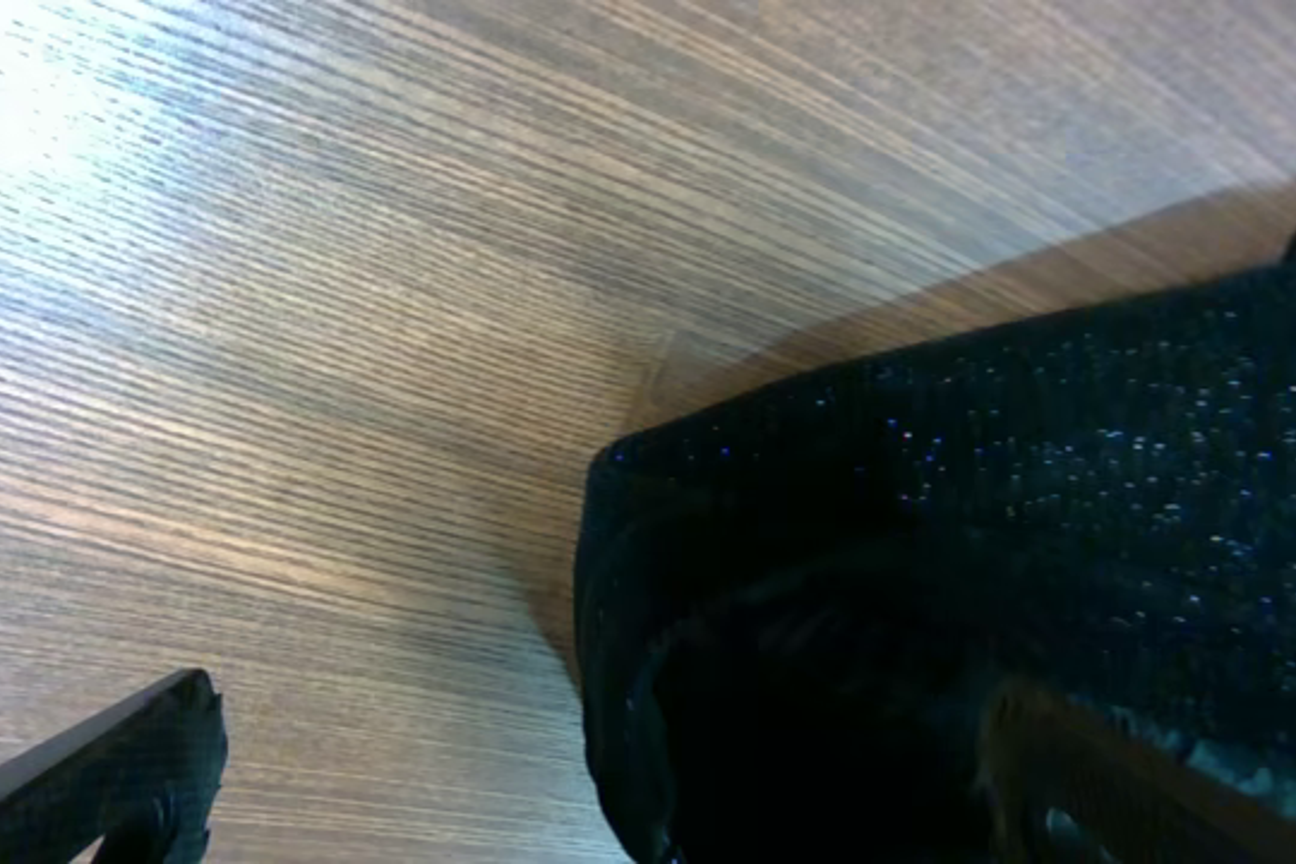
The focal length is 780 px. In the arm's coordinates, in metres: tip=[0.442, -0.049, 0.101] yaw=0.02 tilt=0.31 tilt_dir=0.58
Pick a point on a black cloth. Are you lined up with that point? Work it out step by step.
Black cloth: pixel (1050, 500)
Spot straight below the gripper: (486, 442)
Offset right in the picture ~ 0.150 m
Offset up in the picture ~ -0.017 m
Picture right, in the arm's axes = (cos(yaw), sin(yaw)) = (cos(0.02), sin(0.02)) = (1.000, 0.020)
Picture up, in the arm's axes = (-sin(yaw), cos(yaw)) = (-0.020, 1.000)
Move = offset right * picture right + offset up * picture up = 0.150 * (1.000, 0.020) + (-0.017) * (-0.020, 1.000) = (0.150, -0.014) m
Target = tip + move = (0.442, -0.049) + (0.150, -0.014) = (0.592, -0.063) m
Distance to move = sqrt(0.150**2 + (-0.014)**2) = 0.151 m
Lined up (within 0.02 m)? 0.151 >= 0.02, so no
